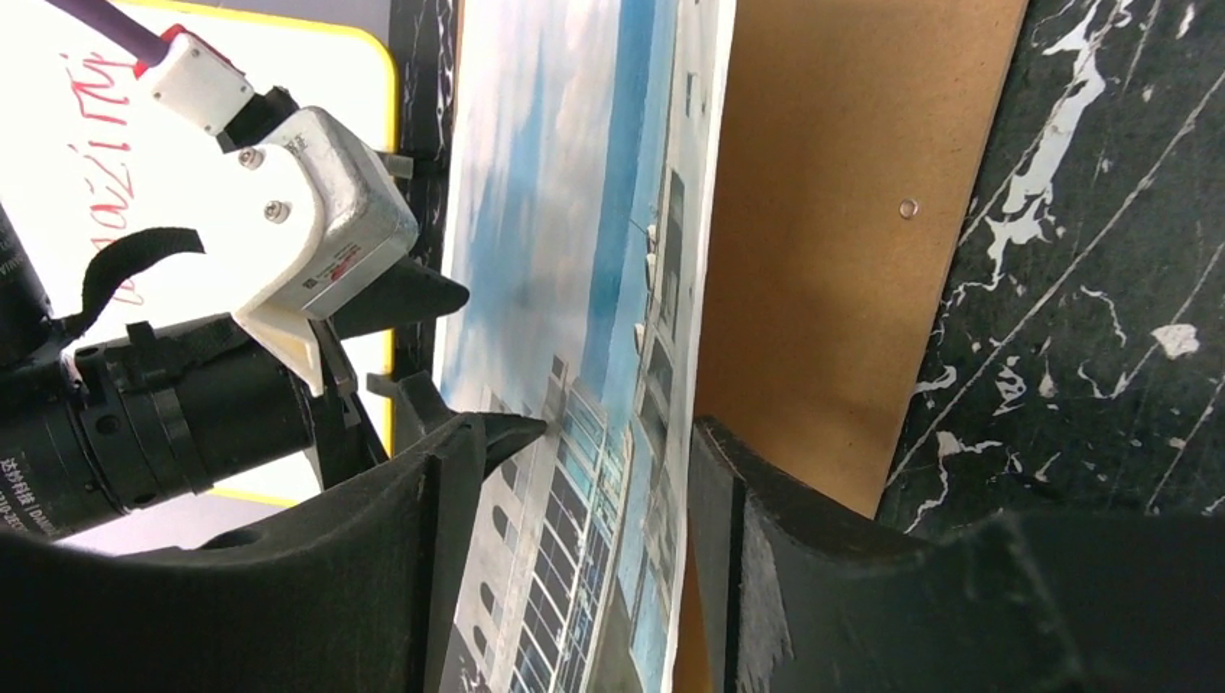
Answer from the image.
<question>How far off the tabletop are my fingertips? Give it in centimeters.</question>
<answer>The tool tip's height over the tabletop is 7.0 centimeters.</answer>
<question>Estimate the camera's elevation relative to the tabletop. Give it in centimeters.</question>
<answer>The camera is 15.2 centimeters above the tabletop.</answer>
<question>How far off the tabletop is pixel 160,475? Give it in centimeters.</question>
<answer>Measured up from the tabletop, pixel 160,475 is at 15.1 centimeters.</answer>
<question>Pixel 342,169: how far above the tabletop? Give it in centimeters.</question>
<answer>Measured up from the tabletop, pixel 342,169 is at 10.9 centimeters.</answer>
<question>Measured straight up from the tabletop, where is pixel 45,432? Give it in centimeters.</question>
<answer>Pixel 45,432 is 17.6 centimeters above the tabletop.</answer>
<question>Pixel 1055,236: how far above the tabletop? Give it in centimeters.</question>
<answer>Pixel 1055,236 is 0.0 centimeters above the tabletop.</answer>
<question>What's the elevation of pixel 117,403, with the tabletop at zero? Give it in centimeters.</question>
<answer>Measured up from the tabletop, pixel 117,403 is at 16.0 centimeters.</answer>
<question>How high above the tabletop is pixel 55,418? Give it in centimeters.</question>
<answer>Measured up from the tabletop, pixel 55,418 is at 17.4 centimeters.</answer>
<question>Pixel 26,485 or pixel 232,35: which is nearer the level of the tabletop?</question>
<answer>Of pixel 26,485 and pixel 232,35, pixel 232,35 is lower.</answer>
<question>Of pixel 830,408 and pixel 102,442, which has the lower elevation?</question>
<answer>Of pixel 830,408 and pixel 102,442, pixel 830,408 is lower.</answer>
